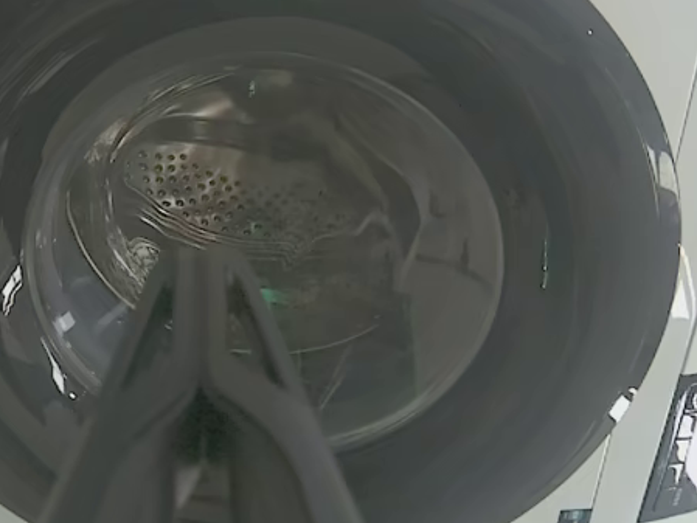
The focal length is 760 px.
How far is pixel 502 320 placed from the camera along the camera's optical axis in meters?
0.504

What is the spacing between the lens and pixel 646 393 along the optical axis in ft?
1.881

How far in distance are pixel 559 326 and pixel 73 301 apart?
12.57 inches

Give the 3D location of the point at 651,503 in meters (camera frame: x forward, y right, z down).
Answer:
(0.641, 0.227, 0.183)

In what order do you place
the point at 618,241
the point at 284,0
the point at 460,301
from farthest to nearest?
the point at 460,301, the point at 618,241, the point at 284,0

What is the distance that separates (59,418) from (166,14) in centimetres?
28.7

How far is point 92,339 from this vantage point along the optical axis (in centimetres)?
53.2

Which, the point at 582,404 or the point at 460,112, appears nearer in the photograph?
the point at 460,112

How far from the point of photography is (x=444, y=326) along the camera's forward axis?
0.526m

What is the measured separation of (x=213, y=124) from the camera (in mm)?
478

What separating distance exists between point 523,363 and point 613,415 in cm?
5.9

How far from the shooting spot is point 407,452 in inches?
21.71

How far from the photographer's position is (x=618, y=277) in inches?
18.11

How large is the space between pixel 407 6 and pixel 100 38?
0.162 metres

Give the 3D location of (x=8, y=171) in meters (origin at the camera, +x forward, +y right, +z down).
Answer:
(0.424, -0.198, -0.051)

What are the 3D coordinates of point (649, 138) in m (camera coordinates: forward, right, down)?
(0.421, 0.155, -0.064)

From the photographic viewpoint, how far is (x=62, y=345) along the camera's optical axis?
0.519 metres

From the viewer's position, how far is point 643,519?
0.651 metres

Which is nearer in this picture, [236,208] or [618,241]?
[618,241]

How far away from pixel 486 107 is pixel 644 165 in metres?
0.086

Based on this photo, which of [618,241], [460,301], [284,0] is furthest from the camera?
[460,301]

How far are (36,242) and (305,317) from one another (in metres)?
0.196

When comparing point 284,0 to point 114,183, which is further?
point 114,183
